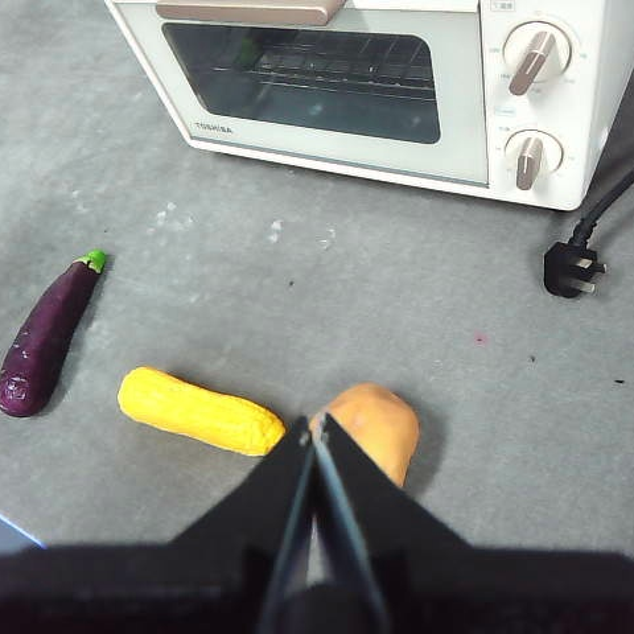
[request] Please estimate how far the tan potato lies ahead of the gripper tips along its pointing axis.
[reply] 18.5 centimeters
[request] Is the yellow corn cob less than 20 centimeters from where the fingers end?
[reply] no
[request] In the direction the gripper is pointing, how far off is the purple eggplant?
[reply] 30.8 centimeters
